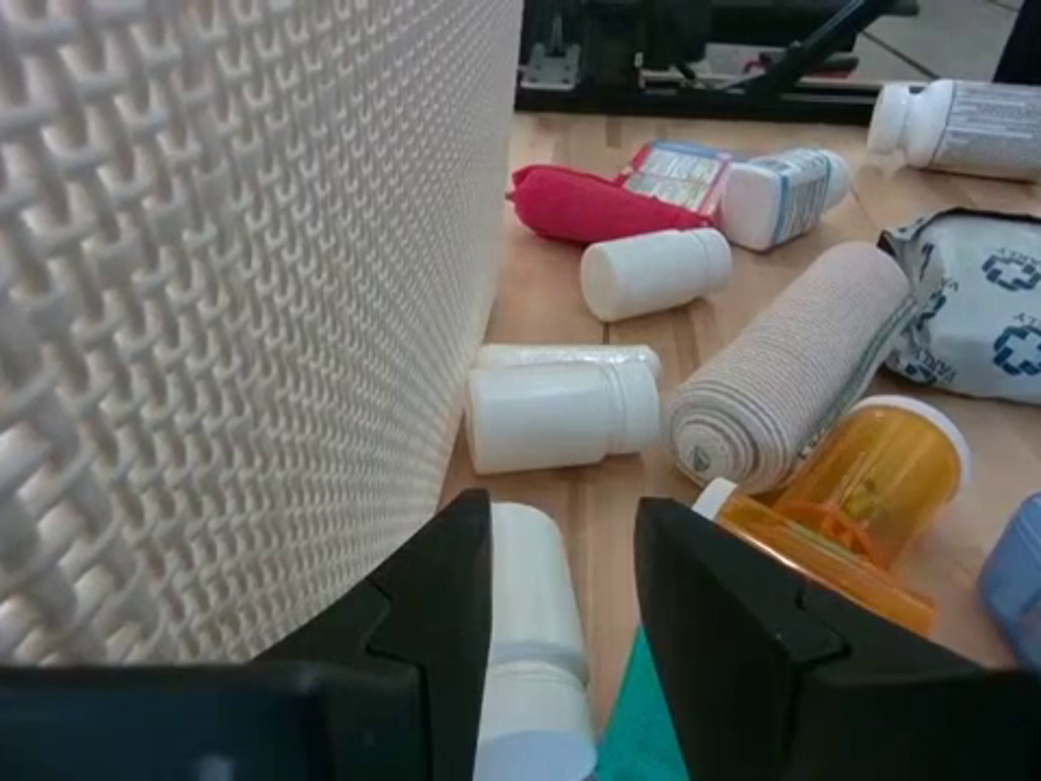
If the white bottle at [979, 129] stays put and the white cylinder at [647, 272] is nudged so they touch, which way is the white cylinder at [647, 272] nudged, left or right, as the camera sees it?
Right.
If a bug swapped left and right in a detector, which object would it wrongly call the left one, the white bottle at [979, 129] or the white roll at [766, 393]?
The white bottle.
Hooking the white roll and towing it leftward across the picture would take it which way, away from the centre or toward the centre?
Toward the centre.
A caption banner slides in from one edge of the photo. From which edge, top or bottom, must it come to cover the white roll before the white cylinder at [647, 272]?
Bottom.
